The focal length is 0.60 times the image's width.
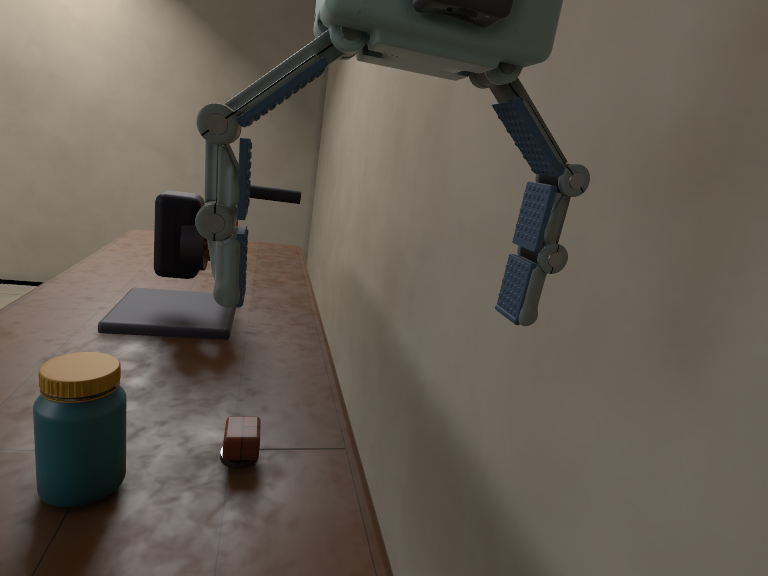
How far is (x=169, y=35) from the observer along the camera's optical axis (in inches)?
121.17

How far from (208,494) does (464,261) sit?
0.535 metres

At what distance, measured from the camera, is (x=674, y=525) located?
0.384 meters

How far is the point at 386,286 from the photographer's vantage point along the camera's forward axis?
1.320m

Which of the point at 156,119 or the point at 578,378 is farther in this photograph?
the point at 156,119

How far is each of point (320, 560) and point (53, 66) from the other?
12.049 ft

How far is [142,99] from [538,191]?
358.1cm

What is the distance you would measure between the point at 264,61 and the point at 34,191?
178.5 cm

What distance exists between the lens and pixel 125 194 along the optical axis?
328.9 centimetres

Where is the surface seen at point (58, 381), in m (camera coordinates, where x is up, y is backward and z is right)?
(-0.082, -0.413, -0.287)

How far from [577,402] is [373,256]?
1.049m

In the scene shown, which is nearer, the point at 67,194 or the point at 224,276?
the point at 224,276

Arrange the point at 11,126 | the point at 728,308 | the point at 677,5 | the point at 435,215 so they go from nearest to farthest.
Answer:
the point at 728,308, the point at 677,5, the point at 435,215, the point at 11,126

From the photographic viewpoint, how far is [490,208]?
745 millimetres

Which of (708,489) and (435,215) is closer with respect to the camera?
(708,489)

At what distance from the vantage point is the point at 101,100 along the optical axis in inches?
121.95

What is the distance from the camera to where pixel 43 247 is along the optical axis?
3271 mm

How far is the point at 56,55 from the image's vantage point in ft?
9.758

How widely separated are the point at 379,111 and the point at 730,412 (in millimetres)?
1453

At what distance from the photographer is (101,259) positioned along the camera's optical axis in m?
1.238

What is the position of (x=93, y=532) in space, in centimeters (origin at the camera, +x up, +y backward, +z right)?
(-22.1, -42.3, -26.2)

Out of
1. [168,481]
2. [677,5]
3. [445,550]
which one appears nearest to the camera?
[677,5]

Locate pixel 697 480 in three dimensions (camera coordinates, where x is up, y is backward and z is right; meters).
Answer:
(-0.151, -0.368, 0.246)
